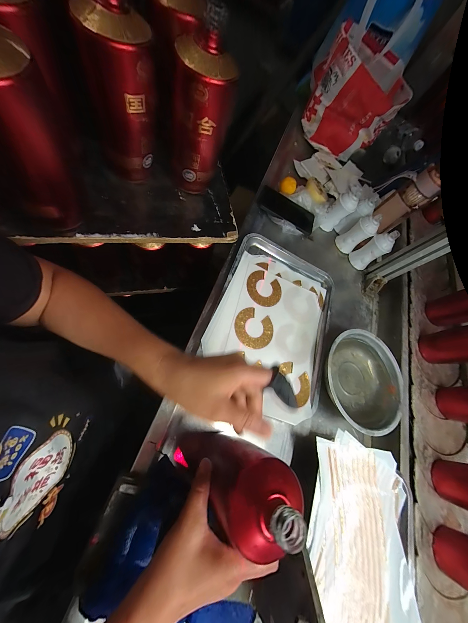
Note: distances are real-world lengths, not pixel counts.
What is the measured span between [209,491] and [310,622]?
17.4cm

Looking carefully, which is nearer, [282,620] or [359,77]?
[282,620]

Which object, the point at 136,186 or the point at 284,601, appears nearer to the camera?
the point at 284,601

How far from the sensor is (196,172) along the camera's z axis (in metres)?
0.357

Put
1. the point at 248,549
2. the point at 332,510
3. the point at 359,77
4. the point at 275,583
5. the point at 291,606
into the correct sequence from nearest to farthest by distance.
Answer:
the point at 248,549 < the point at 291,606 < the point at 275,583 < the point at 332,510 < the point at 359,77

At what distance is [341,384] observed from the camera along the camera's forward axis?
473mm

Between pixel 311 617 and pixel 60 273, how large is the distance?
0.486 metres

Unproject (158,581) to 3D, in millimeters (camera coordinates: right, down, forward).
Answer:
(-67, 242, 195)

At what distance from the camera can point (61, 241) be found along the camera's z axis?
1.015ft

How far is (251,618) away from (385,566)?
0.712ft

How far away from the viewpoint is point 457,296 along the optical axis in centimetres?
58.1

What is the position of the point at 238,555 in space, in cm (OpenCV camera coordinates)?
(0.4, 22.9, 20.5)

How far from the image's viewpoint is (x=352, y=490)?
37.0 cm

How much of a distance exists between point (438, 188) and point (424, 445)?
572 mm

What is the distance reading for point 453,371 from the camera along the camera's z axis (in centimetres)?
58.2

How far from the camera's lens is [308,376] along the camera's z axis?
445 millimetres

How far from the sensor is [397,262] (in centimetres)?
54.3

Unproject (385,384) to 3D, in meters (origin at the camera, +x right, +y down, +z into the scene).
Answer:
(0.344, 0.166, 0.496)

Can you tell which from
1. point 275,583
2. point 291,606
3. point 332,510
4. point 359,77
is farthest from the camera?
point 359,77

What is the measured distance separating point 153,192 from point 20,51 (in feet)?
0.664

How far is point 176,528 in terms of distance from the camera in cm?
21.8

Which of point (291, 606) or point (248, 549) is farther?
point (291, 606)

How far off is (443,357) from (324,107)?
2.611 ft
